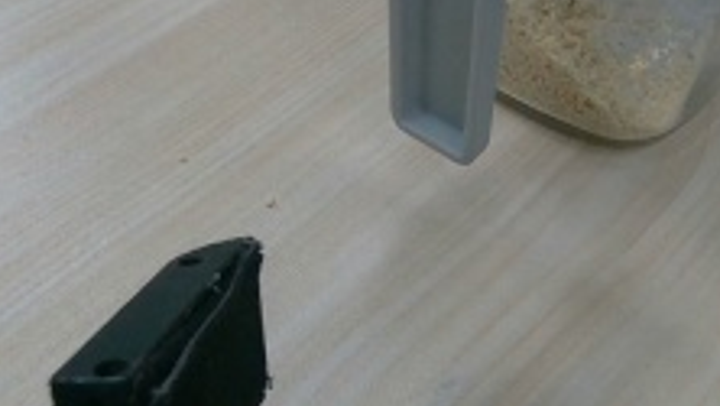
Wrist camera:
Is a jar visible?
yes
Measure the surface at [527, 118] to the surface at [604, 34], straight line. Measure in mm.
about 38 mm
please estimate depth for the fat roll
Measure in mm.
I don't see any fat roll in this image.
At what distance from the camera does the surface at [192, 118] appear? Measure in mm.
about 192 mm
